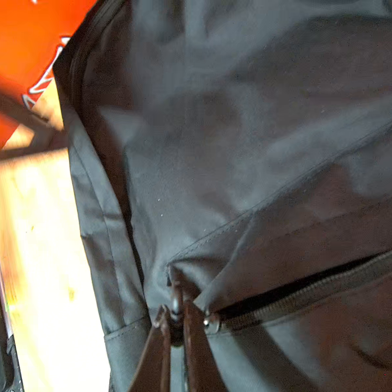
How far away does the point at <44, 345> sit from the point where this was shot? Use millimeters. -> about 264 millimeters
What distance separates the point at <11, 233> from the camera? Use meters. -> about 0.344 meters
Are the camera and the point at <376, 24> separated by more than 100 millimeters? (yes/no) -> yes
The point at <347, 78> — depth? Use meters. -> about 0.152 meters
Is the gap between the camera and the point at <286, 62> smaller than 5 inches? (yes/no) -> no
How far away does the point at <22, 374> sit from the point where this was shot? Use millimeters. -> about 269 millimeters
